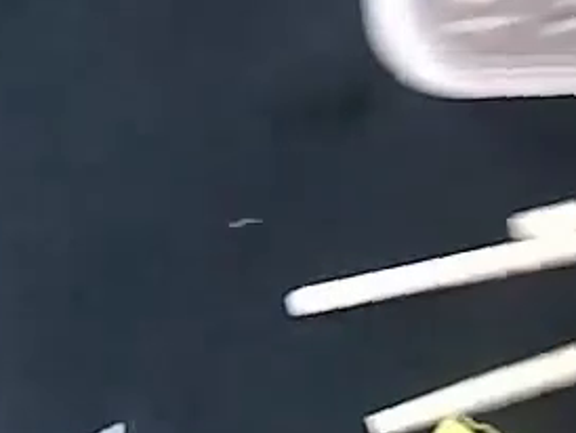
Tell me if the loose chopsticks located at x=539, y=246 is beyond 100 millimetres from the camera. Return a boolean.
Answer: true
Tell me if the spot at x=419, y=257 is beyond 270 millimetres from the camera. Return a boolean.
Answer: false
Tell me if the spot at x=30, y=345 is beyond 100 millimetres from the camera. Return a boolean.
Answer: true
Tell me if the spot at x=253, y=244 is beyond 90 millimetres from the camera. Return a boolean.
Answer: true
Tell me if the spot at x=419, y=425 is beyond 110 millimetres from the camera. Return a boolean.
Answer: true
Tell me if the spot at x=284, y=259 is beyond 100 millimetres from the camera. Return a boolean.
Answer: true
